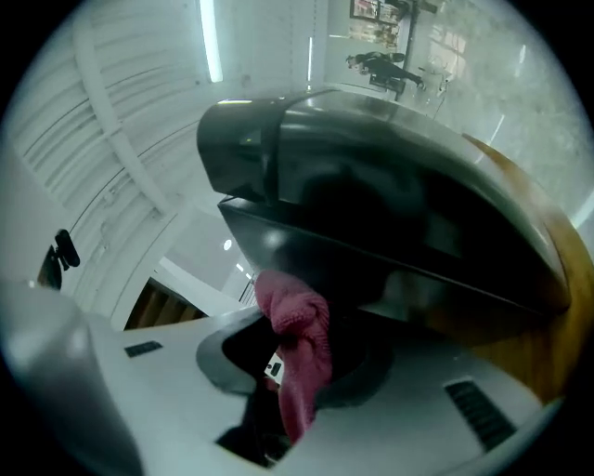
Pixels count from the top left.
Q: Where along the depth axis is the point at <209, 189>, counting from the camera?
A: 1.33 metres.
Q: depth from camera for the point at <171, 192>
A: 1.33 metres.
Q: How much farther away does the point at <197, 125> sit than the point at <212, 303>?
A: 0.30 metres.
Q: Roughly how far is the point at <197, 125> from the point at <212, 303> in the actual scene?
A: 1.99 metres.
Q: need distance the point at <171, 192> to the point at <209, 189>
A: 0.57 metres.
